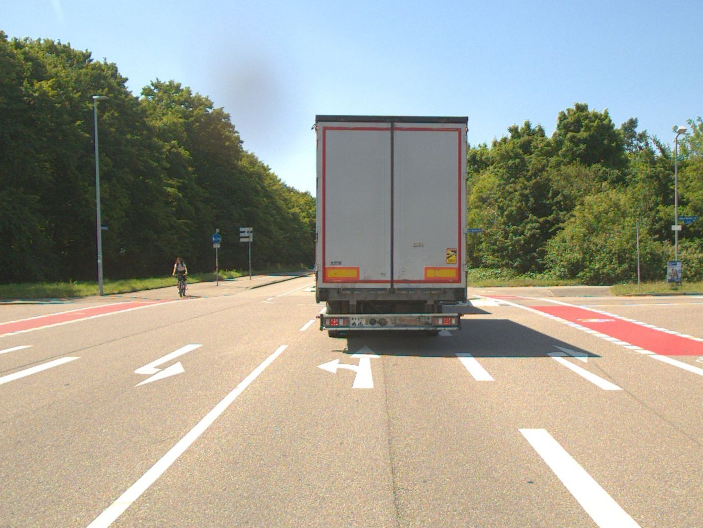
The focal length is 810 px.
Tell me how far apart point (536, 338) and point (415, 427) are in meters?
8.75

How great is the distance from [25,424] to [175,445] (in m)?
1.78

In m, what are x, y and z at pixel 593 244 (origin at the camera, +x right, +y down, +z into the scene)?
(13.09, -1.02, 43.08)

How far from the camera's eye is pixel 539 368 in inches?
457

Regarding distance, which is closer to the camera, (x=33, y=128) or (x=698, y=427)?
(x=698, y=427)

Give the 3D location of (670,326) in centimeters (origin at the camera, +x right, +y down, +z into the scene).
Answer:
(714, 133, 1780)

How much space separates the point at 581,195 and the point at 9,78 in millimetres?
34607

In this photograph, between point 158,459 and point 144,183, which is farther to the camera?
point 144,183

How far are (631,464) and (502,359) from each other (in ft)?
21.0

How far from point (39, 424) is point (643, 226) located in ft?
130

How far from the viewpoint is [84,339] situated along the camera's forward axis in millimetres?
16047

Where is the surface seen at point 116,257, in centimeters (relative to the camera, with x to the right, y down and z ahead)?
(-1848, -44, 6511)

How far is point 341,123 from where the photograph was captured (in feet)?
42.9

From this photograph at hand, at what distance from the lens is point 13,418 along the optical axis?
8.00 meters

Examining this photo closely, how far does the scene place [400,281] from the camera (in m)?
13.1

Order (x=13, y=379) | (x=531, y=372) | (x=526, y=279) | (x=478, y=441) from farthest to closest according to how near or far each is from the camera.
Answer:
(x=526, y=279) → (x=531, y=372) → (x=13, y=379) → (x=478, y=441)

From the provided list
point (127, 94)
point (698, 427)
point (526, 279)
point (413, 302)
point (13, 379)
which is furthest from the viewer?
point (127, 94)

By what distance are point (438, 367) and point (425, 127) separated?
386cm

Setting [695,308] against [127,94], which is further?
[127,94]

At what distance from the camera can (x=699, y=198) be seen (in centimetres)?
4356

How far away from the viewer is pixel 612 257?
138ft

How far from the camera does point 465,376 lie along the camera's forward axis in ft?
35.2

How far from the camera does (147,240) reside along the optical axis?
62517mm
